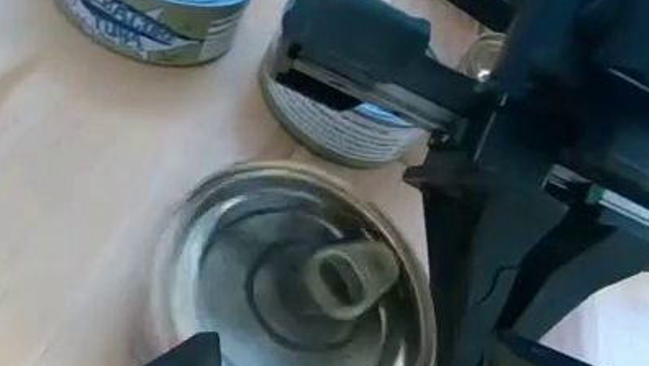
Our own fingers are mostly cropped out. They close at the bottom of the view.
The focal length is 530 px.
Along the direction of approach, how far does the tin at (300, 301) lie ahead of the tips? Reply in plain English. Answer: 50 millimetres from the fingertips.
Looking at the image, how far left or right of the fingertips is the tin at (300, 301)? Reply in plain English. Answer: I'd say 13 millimetres to the left.
